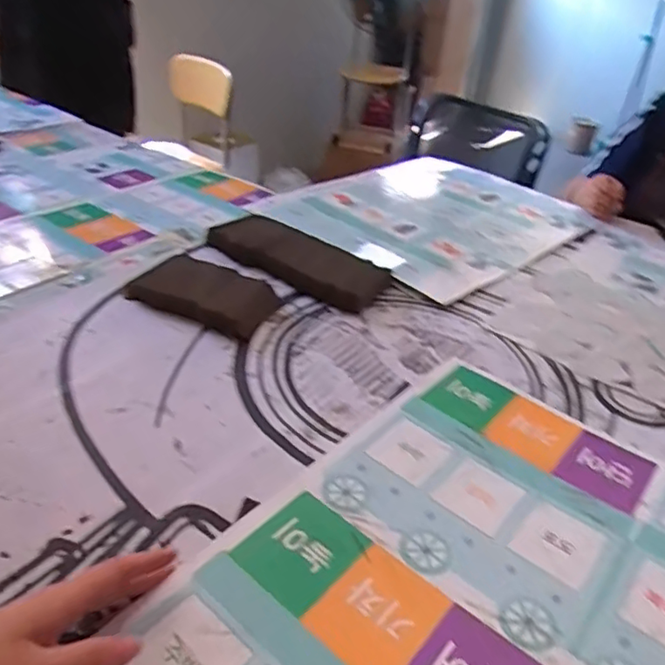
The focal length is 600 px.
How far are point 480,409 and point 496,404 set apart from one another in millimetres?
21

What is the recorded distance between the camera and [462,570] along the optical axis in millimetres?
445

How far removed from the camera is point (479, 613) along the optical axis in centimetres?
41.8

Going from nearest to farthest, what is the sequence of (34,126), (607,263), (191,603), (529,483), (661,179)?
(191,603), (529,483), (607,263), (661,179), (34,126)

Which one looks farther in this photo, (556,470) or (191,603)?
(556,470)

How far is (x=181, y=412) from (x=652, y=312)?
24.47 inches

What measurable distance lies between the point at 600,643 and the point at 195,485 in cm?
32.3

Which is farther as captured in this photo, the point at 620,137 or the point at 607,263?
the point at 620,137

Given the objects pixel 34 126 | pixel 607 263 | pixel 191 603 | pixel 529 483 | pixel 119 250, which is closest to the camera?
pixel 191 603

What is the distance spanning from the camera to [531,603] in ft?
1.40

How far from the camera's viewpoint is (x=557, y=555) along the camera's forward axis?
46.1 cm

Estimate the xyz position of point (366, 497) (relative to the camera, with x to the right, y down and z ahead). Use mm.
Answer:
(28, 137, 492)

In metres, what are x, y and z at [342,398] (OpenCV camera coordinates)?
(0.010, 0.067, 0.610)

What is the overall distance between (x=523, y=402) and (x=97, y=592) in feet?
1.44

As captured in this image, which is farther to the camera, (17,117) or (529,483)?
(17,117)

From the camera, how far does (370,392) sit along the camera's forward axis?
617 mm

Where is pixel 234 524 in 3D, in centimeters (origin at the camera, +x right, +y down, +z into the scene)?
(-7.5, 14.8, 45.7)

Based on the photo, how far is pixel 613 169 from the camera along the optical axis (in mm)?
1238

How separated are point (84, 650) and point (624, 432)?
20.19 inches

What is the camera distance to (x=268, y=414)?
57.2 cm

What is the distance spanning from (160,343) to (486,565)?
40.3 cm

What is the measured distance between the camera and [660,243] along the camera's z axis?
100.1 cm

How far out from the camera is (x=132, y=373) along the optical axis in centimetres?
61.5
